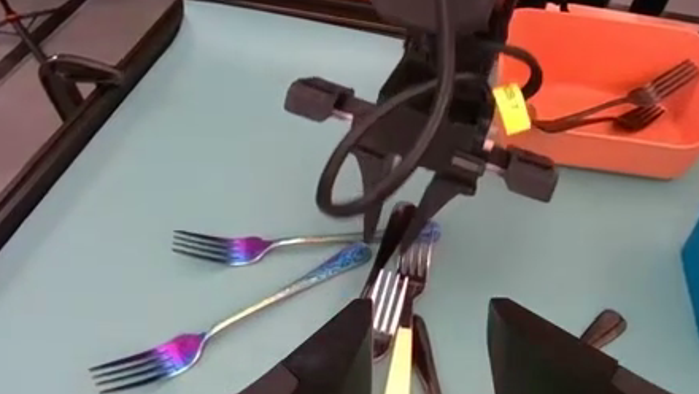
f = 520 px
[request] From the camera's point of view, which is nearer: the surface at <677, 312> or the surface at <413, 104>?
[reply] surface at <413, 104>
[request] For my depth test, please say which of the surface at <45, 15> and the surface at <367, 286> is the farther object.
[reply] surface at <45, 15>
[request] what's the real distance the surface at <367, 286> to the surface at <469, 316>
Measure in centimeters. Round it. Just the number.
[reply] 8
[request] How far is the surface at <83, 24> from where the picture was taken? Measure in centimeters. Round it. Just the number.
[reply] 213
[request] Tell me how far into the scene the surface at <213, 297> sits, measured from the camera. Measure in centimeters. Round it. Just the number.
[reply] 38
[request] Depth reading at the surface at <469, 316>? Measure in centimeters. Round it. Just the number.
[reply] 37
